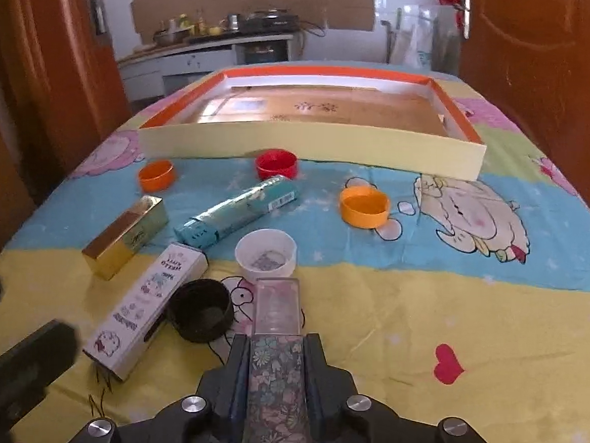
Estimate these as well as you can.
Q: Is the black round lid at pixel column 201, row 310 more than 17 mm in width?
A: Yes
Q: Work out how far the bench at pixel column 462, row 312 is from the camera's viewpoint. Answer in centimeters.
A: Maybe 13.2 cm.
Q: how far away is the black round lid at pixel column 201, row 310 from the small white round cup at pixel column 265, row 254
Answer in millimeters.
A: roughly 44 mm
